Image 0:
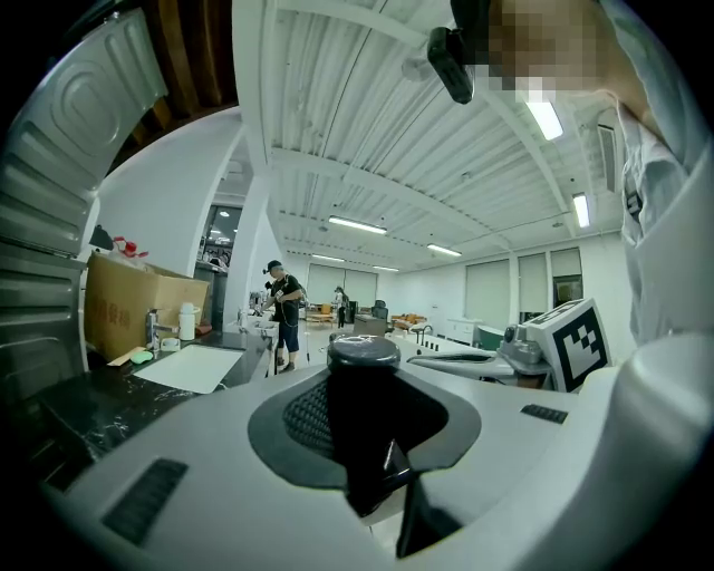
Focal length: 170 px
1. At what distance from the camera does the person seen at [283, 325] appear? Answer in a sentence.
Relative to the camera, the person seen at [283, 325] sits at a depth of 2.18 metres.
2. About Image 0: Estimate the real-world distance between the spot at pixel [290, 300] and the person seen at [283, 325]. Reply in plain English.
Straight-line distance, the spot at pixel [290, 300] to the person seen at [283, 325]: 0.36 metres.
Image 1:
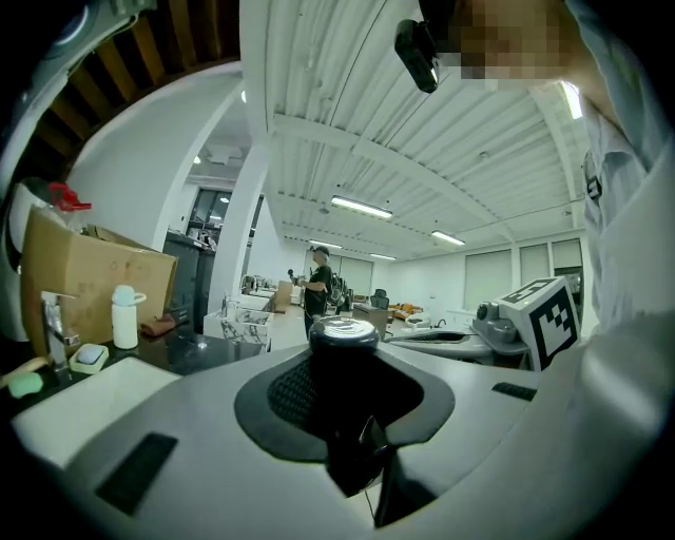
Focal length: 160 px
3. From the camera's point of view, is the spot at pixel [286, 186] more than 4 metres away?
no
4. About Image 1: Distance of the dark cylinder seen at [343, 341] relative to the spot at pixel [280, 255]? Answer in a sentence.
A straight line from the spot at pixel [280, 255] to the dark cylinder seen at [343, 341] would be 5.94 metres long.
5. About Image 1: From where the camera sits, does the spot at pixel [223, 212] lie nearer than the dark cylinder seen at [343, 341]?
no
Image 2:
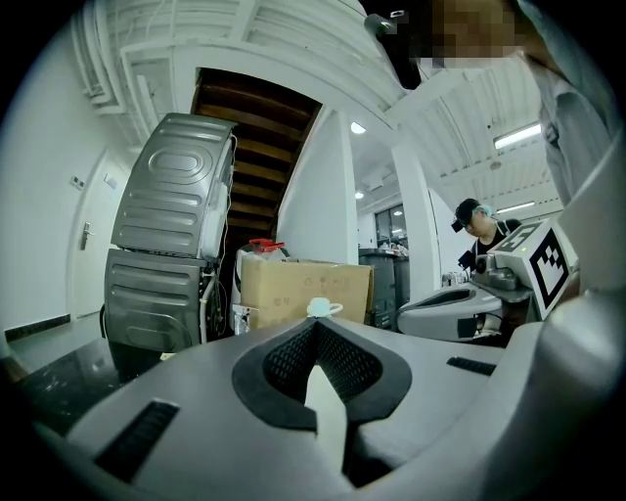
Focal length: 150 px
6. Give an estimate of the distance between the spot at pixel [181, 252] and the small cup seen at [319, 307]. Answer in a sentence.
A straight line from the spot at pixel [181, 252] to the small cup seen at [319, 307] would be 0.62 metres long.
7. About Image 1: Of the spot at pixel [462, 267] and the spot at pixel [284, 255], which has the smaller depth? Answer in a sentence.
Between the spot at pixel [284, 255] and the spot at pixel [462, 267], the nearer to the camera turns out to be the spot at pixel [462, 267].
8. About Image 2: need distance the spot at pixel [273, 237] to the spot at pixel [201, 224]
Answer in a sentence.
The distance separating the spot at pixel [273, 237] and the spot at pixel [201, 224] is roughly 1.94 metres.
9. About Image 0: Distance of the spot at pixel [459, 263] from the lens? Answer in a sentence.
The distance between the lens and the spot at pixel [459, 263] is 4.98 metres.
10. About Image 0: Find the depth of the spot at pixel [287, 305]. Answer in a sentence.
Along the camera's viewing axis, the spot at pixel [287, 305] is 2.19 metres out.
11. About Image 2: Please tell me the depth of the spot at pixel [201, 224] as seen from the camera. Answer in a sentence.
Along the camera's viewing axis, the spot at pixel [201, 224] is 0.58 metres out.
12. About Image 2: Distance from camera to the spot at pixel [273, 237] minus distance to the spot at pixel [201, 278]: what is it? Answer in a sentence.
The spot at pixel [273, 237] sits deeper in the scene than the spot at pixel [201, 278], by 1.94 metres.
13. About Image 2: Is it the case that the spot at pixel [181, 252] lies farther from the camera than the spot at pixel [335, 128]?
no
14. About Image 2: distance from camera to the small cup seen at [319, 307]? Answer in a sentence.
The distance between the lens and the small cup seen at [319, 307] is 0.44 metres.
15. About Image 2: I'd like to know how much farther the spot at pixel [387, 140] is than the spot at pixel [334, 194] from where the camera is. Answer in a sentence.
The depth gap between the spot at pixel [334, 194] and the farther spot at pixel [387, 140] is 0.31 metres.
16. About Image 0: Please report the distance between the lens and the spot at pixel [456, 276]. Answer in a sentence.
The spot at pixel [456, 276] sits 4.99 metres from the camera.
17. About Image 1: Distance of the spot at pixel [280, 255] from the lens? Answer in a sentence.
From where the picture was taken, the spot at pixel [280, 255] is about 5.60 metres away.
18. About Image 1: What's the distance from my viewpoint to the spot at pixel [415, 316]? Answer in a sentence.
The depth of the spot at pixel [415, 316] is 4.99 metres.
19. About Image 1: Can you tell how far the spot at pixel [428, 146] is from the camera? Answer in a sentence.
Seen from the camera, the spot at pixel [428, 146] lies at a depth of 1.53 metres.
